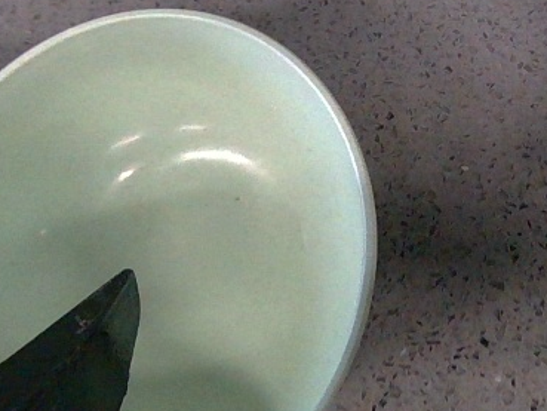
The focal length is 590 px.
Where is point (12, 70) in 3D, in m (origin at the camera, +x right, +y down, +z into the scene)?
(-0.072, -0.037, 0.166)

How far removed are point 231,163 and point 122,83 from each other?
0.148 ft

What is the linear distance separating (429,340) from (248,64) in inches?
3.78

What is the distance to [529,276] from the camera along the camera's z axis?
17.1 cm

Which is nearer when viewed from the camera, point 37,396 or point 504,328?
point 37,396

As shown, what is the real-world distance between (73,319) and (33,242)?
11.4 centimetres

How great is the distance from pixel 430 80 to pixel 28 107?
126 millimetres

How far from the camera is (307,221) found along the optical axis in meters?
0.187

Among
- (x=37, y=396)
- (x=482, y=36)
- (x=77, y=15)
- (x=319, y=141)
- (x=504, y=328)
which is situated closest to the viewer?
(x=37, y=396)

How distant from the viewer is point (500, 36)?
19.0cm

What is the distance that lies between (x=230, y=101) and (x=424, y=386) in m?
0.101

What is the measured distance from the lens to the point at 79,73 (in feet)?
0.567

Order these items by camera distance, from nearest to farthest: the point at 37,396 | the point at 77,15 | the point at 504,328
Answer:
the point at 37,396
the point at 504,328
the point at 77,15

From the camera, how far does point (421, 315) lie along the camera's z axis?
0.178m

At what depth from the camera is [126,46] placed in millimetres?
167

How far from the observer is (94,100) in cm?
18.2

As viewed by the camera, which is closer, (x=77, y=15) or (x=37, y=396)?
(x=37, y=396)

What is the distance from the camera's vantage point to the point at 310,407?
132mm

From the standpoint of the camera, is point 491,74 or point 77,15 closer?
point 491,74

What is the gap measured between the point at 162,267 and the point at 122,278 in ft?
0.346

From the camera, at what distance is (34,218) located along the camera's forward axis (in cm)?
19.3

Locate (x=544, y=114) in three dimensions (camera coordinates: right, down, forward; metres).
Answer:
(0.086, -0.029, 0.180)

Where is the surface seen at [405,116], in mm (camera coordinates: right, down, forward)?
(44, -30, 193)
